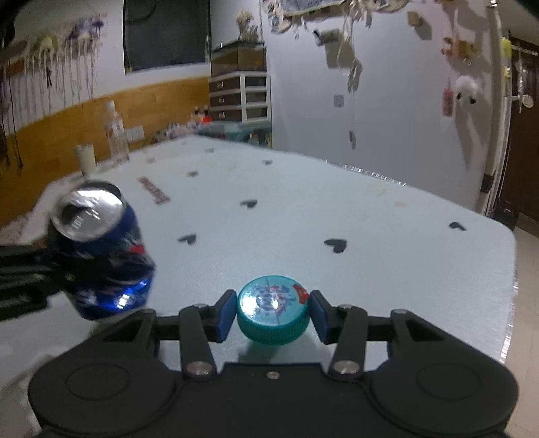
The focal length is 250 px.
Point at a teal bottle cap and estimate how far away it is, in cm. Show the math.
Pixel: (273, 313)
Endpoints: (237, 310), (309, 310)
Size in the image = 309 − 237 = 72 px
True size ≈ 3.8 cm
Distance from the camera = focal length × true size ÷ size in the image = 250 × 3.8 ÷ 72 = 13.2 cm
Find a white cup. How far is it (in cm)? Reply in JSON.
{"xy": [86, 158], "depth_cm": 66.2}
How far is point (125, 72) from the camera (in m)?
1.143
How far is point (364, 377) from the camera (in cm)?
5.3
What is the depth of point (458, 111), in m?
0.627
